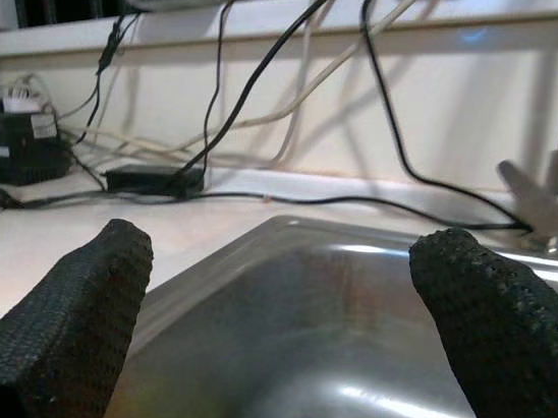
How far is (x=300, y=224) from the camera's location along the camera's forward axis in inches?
17.14

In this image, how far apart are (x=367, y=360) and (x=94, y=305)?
380mm

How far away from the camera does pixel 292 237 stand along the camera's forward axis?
0.41 meters

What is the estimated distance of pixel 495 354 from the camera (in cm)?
7.3

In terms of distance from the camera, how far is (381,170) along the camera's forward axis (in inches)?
19.09

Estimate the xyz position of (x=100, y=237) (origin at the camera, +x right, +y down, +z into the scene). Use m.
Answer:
(-0.039, 0.006, 0.086)

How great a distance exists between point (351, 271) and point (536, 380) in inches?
12.95

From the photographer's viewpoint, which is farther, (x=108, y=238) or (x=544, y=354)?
(x=108, y=238)

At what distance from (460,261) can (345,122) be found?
1.365 feet

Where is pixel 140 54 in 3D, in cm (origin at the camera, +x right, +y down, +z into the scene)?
(-20.5, -22.8, 58.6)

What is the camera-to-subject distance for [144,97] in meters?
0.60

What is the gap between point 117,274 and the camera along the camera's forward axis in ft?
0.25

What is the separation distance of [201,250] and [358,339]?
177 millimetres

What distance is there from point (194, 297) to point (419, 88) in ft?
1.05

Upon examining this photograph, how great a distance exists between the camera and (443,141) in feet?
1.47

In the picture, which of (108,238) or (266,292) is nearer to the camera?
(108,238)

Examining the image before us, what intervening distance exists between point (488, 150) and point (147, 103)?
459 mm

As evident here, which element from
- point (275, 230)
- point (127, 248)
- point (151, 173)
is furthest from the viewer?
point (151, 173)

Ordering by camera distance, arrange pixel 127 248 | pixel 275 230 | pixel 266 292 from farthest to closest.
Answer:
pixel 275 230, pixel 266 292, pixel 127 248

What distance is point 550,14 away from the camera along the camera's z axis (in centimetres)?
37.2

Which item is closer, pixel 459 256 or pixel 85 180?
pixel 459 256

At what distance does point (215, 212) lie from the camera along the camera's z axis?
0.49 m

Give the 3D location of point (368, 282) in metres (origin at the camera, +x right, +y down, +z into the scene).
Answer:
(0.084, 0.070, 0.389)
